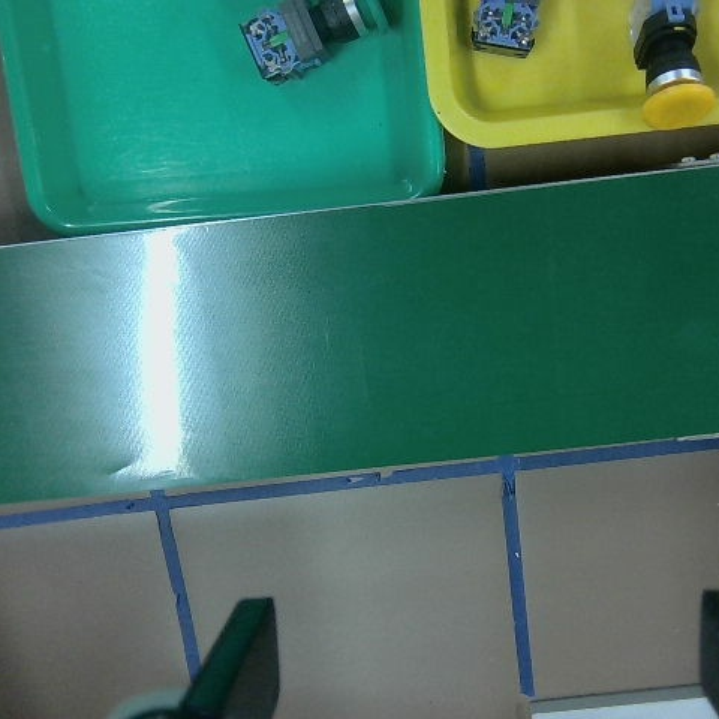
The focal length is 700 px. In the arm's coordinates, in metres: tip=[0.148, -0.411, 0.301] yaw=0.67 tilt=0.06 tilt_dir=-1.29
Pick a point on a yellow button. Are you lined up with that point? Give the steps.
Yellow button: at (677, 105)
Going straight down, the gripper lands at: (464, 391)
Error right in the picture ≈ 0.117 m
Error up in the picture ≈ 0.154 m
Picture right, in the arm's axes = (cos(yaw), sin(yaw)) = (cos(0.67), sin(0.67)) = (0.784, 0.621)
Picture up, in the arm's axes = (-sin(yaw), cos(yaw)) = (-0.621, 0.784)
Move = error right × picture right + error up × picture up = 0.117 × (0.784, 0.621) + 0.154 × (-0.621, 0.784) = (-0.004, 0.193) m
Target = tip + move = (0.148, -0.411) + (-0.004, 0.193) = (0.144, -0.218) m
Distance to move = √((-0.004)² + 0.193²) = 0.193 m
Lined up (within 0.02 m)? 0.193 ≥ 0.02, so no
